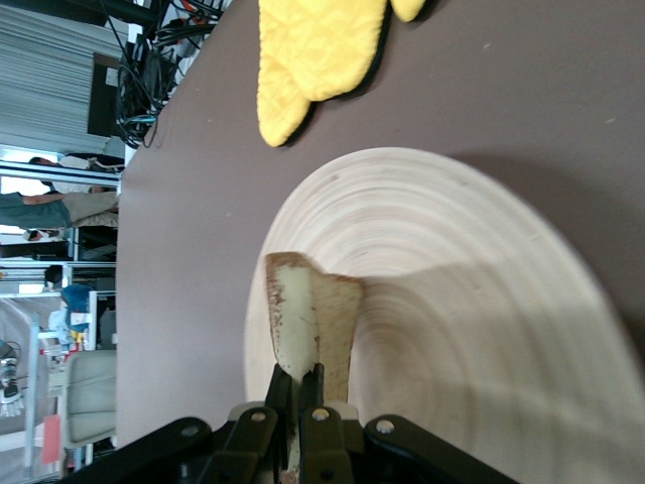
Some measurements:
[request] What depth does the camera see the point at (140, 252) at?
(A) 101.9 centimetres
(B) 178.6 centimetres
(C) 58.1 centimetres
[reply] A
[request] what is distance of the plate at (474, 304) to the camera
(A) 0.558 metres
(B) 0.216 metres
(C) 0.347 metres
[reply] B
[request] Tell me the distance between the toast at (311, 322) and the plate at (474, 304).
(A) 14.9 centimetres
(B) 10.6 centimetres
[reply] B
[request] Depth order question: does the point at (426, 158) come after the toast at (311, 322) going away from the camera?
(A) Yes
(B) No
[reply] A
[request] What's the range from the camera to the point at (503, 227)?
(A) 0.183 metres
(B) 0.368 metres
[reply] A
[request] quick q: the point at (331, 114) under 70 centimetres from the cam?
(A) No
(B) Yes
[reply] B
